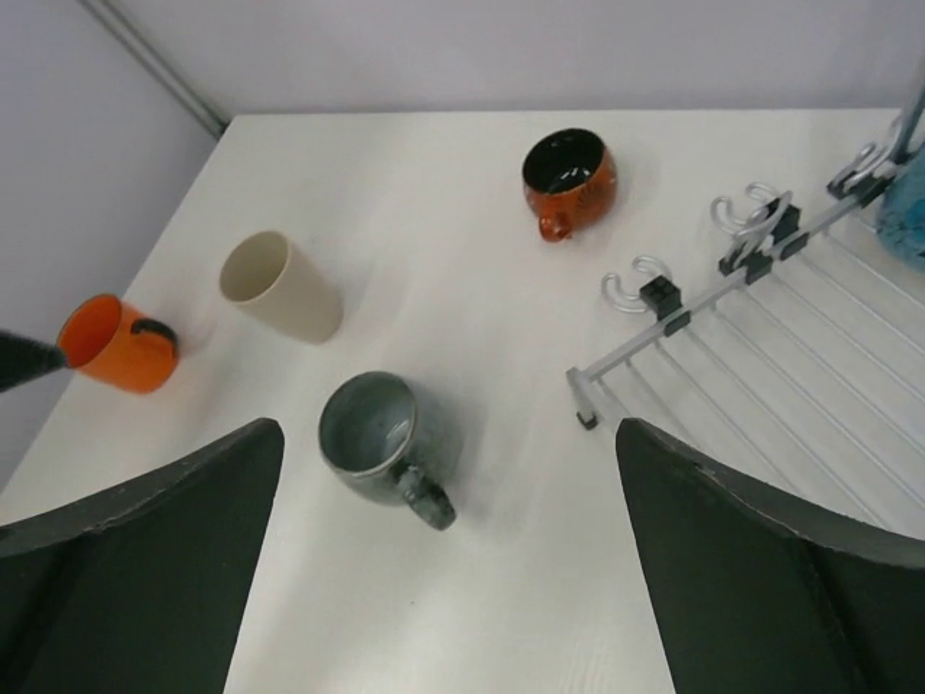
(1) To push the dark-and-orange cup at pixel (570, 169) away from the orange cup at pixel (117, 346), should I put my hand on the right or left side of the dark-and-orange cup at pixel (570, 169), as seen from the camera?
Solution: left
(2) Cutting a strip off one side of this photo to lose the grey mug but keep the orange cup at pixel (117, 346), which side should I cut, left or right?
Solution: right
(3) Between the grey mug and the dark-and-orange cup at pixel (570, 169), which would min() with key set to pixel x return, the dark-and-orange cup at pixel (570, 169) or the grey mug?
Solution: the grey mug
